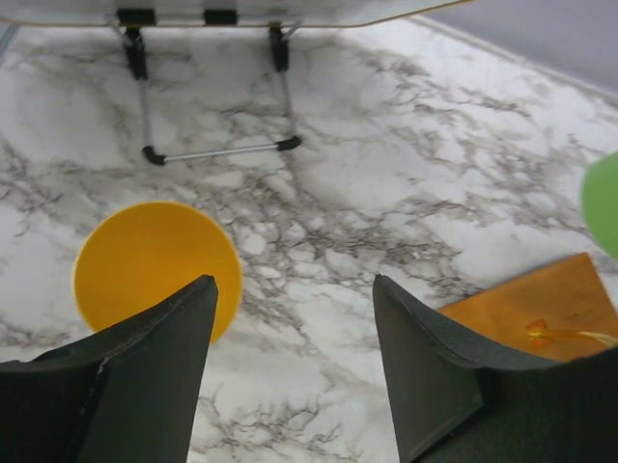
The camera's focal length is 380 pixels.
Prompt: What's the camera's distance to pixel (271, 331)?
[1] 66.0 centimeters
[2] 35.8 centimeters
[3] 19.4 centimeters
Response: [2] 35.8 centimeters

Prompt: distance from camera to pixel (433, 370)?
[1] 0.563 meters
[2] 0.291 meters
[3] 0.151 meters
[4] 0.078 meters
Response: [4] 0.078 meters

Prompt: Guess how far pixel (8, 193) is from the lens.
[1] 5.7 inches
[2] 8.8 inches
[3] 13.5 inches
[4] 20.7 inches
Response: [3] 13.5 inches

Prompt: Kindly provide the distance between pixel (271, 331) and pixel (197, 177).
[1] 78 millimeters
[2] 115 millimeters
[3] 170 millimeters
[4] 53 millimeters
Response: [3] 170 millimeters

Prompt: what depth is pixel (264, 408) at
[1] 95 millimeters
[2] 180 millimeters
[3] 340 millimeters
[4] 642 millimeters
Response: [3] 340 millimeters

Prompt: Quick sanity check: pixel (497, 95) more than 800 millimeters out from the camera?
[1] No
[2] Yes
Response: [1] No

